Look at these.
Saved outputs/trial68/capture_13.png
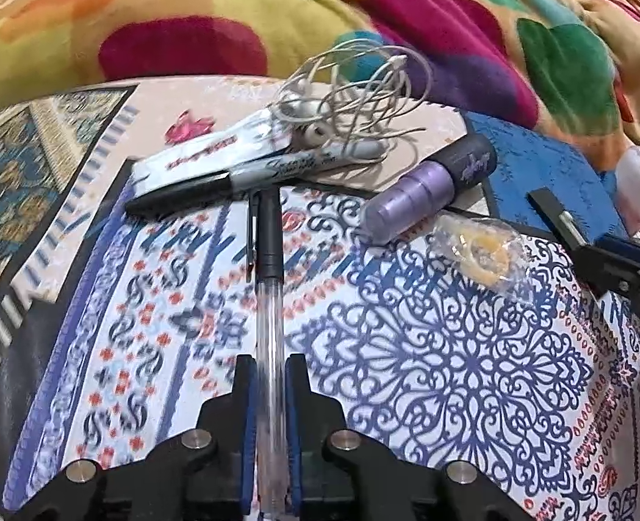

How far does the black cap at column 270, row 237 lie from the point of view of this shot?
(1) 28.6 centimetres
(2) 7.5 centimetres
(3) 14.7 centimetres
(3) 14.7 centimetres

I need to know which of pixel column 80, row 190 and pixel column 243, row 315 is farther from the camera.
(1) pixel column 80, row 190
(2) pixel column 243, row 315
(1) pixel column 80, row 190

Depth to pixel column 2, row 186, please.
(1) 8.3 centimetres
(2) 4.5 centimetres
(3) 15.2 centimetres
(3) 15.2 centimetres

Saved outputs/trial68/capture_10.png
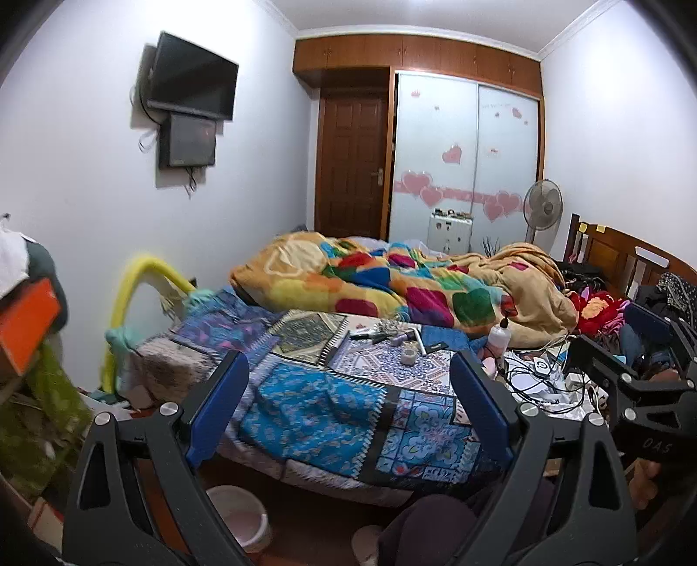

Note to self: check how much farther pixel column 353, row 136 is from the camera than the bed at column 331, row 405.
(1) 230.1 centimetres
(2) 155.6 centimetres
(1) 230.1 centimetres

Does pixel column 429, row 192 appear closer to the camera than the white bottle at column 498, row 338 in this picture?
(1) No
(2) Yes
(1) No

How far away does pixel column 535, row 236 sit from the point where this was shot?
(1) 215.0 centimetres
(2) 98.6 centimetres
(1) 215.0 centimetres

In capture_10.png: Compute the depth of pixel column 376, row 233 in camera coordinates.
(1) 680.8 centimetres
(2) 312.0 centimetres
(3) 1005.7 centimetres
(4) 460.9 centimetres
(2) 312.0 centimetres

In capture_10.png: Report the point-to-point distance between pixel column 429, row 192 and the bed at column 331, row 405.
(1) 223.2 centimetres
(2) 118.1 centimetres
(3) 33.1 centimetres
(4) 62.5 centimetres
(1) 223.2 centimetres

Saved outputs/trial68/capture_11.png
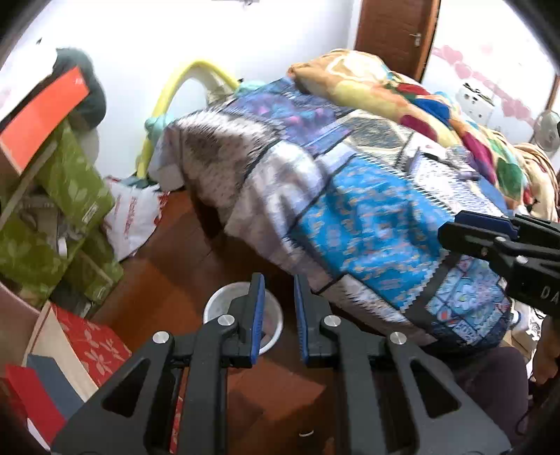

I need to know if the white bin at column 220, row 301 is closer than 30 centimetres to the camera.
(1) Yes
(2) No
(2) No

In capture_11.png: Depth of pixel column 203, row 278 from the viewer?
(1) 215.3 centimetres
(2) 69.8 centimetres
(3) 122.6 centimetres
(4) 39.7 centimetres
(2) 69.8 centimetres

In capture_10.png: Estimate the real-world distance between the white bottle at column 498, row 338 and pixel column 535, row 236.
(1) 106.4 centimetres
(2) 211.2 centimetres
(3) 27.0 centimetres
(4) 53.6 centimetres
(2) 211.2 centimetres

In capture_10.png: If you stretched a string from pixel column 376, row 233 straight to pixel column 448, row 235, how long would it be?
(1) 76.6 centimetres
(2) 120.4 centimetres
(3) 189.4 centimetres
(2) 120.4 centimetres

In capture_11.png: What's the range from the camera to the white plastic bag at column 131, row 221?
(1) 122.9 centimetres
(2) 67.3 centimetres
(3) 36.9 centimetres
(2) 67.3 centimetres

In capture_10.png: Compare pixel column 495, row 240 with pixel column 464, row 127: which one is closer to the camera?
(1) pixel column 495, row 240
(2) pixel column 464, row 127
(2) pixel column 464, row 127

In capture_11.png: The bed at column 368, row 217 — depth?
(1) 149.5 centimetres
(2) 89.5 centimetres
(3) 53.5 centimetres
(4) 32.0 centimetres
(4) 32.0 centimetres

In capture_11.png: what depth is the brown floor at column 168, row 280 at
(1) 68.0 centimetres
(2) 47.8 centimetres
(1) 68.0 centimetres

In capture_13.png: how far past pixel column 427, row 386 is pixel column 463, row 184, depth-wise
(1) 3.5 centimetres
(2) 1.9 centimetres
(1) 3.5 centimetres

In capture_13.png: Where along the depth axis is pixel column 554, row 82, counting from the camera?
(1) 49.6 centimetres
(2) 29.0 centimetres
(2) 29.0 centimetres

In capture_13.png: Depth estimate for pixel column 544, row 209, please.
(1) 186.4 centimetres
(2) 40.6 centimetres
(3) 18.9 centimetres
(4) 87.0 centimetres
(3) 18.9 centimetres

